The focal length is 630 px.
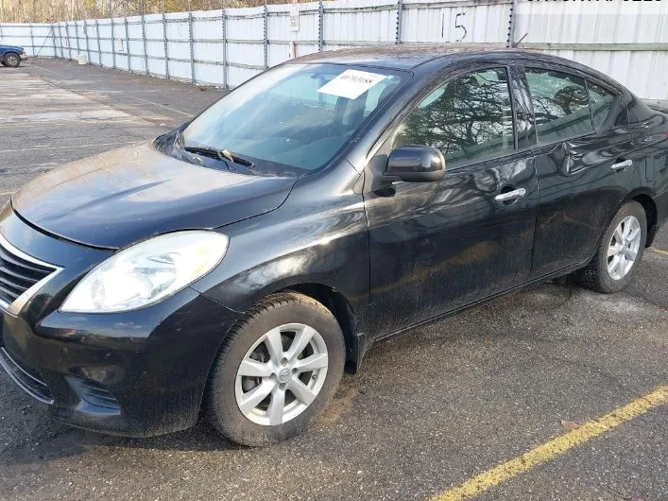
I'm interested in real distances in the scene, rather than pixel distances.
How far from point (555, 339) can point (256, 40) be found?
16480 mm

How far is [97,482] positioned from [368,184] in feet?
5.70

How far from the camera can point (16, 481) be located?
255 centimetres

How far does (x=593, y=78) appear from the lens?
4.22 meters

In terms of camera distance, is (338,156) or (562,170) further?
(562,170)

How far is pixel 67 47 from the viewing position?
43770 mm

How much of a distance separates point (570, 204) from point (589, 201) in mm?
217

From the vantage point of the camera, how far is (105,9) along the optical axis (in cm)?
5390

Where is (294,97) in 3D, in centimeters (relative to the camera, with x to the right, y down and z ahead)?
(-23, -87, 362)

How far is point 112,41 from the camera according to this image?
108ft

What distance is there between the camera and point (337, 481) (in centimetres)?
259

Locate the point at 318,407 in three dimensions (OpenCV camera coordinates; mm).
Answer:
(-71, 738, 2925)

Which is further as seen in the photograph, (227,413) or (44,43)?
(44,43)

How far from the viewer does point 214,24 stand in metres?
21.0

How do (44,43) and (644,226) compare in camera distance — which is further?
(44,43)

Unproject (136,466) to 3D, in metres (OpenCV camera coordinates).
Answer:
(-0.85, 0.92, 2.67)

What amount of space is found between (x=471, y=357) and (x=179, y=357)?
6.21 ft

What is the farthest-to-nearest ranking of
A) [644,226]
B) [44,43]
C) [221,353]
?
1. [44,43]
2. [644,226]
3. [221,353]

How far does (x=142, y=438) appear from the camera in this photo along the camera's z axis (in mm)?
2817

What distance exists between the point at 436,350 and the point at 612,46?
6.85m

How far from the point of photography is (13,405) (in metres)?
3.07

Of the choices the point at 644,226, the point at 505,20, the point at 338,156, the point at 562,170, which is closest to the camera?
the point at 338,156

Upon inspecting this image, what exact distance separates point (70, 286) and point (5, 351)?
0.55 m
